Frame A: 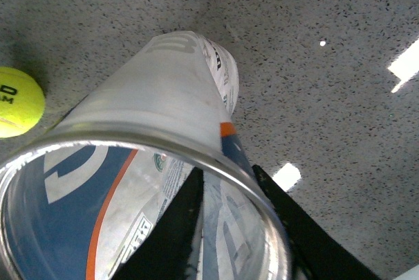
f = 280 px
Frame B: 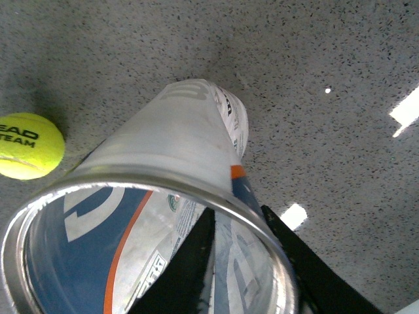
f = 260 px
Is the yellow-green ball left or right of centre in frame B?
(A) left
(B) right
(A) left
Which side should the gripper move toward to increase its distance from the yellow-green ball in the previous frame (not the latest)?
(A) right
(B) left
(A) right
